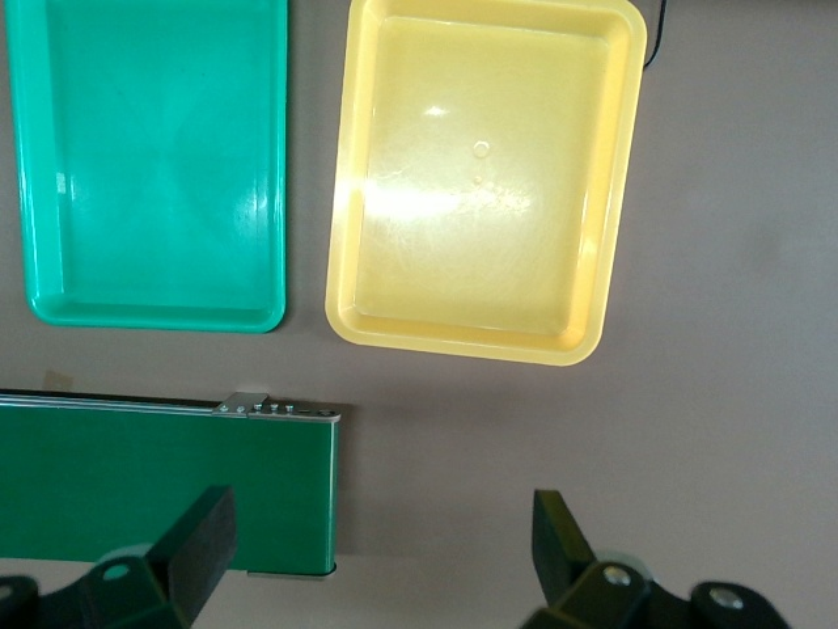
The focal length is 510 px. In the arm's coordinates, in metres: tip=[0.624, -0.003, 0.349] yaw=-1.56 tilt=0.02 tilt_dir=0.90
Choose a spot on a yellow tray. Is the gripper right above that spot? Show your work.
Yellow tray: at (487, 117)
Where the gripper would land: (414, 344)
Error right in the picture ≈ 0.073 m
Error up in the picture ≈ 0.215 m
Picture right, in the arm's axes = (cos(yaw), sin(yaw)) = (cos(-1.56), sin(-1.56)) = (0.011, -1.000)
Picture up, in the arm's axes = (-sin(yaw), cos(yaw)) = (1.000, 0.011)
Move = error right · picture right + error up · picture up = 0.073 · (0.011, -1.000) + 0.215 · (1.000, 0.011) = (0.216, -0.071) m
New position = tip + move = (0.624, -0.003) + (0.216, -0.071) = (0.840, -0.074) m
Distance to move = √(0.216² + (-0.071)²) = 0.227 m
Lined up (within 0.02 m)? 0.227 ≥ 0.02, so no
